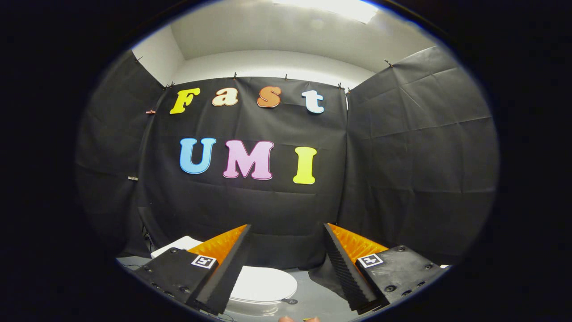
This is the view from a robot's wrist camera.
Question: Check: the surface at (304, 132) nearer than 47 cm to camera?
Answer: No

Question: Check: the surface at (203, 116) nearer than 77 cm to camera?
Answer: No

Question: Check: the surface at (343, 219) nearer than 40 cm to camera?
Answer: No

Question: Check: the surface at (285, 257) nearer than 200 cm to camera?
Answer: Yes

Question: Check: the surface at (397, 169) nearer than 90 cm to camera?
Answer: Yes

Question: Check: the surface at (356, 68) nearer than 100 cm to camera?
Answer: No

